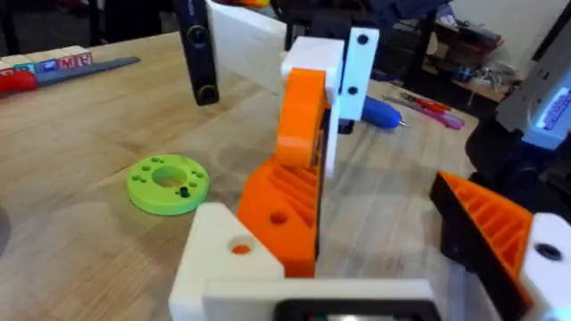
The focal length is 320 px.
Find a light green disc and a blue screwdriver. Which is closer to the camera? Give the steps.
Light green disc: pixel (167, 177), depth ~ 38.5 cm
Blue screwdriver: pixel (381, 115), depth ~ 64.0 cm
Comparison: 38.5 < 64.0
Closer: light green disc
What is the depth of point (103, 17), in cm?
246.1
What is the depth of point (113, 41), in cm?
233.2
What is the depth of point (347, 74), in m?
0.233
